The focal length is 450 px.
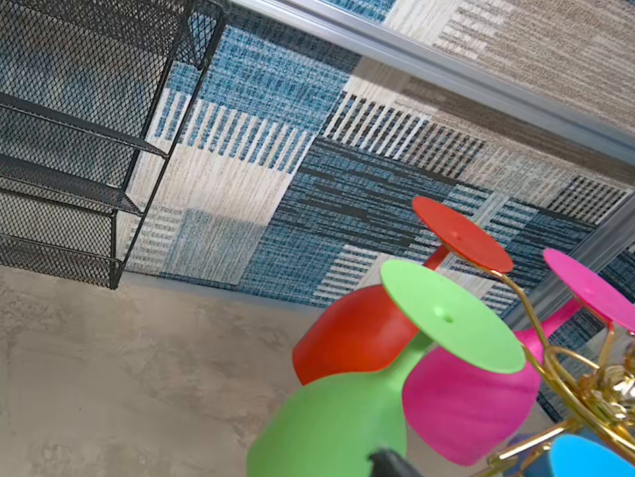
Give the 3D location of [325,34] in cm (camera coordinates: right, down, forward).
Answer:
(0.4, -19.5, 48.3)

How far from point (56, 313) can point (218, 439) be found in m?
0.229

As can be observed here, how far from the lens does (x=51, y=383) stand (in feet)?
1.365

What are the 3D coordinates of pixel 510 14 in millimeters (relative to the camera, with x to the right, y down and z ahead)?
(208, -244, 620)

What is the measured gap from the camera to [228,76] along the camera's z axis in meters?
0.524

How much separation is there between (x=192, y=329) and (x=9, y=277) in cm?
24.4

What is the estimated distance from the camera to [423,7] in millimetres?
569

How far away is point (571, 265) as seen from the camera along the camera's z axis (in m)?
0.450

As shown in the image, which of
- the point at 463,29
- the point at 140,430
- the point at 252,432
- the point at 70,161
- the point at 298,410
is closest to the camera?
the point at 298,410

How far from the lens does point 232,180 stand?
24.15 inches

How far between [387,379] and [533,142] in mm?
576

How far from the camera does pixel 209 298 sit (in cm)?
65.5

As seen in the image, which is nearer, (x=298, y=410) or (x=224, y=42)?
(x=298, y=410)

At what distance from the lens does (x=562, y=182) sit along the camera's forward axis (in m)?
0.851

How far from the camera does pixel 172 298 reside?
2.000ft

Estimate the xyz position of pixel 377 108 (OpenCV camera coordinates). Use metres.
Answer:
(0.067, -0.158, 0.635)

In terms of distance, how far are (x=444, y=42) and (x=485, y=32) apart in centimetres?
4.9

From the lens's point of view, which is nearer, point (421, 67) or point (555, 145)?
point (421, 67)

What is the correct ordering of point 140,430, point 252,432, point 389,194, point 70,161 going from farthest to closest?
1. point 389,194
2. point 252,432
3. point 70,161
4. point 140,430

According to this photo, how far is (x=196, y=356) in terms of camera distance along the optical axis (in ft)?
1.840

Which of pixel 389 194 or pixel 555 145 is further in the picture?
pixel 555 145

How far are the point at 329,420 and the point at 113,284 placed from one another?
27.7cm

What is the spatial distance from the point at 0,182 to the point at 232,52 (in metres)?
0.305
